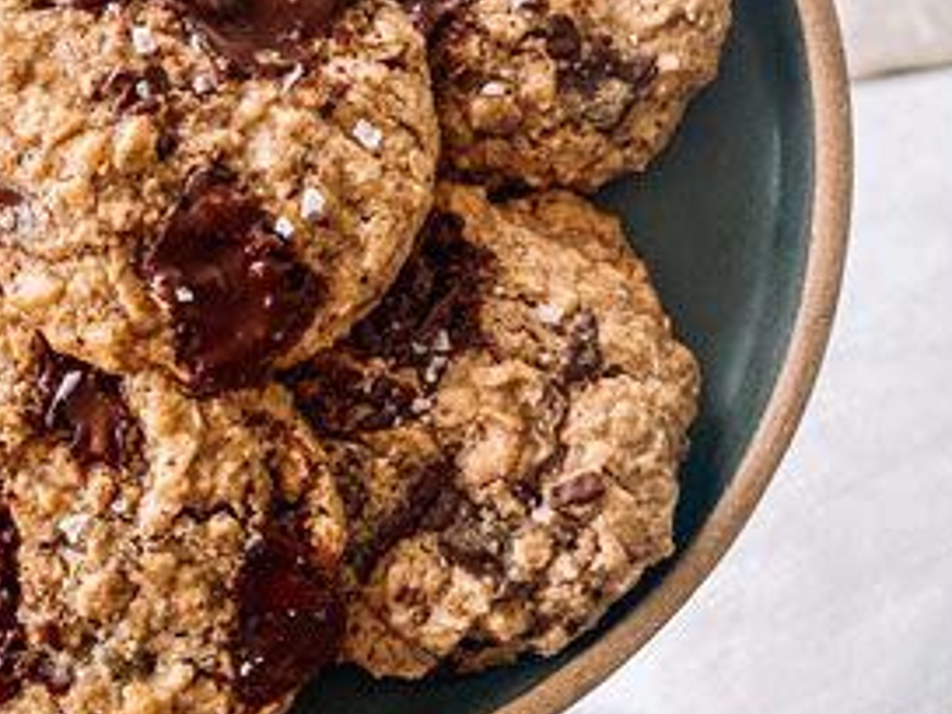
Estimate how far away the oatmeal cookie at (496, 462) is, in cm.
46.2
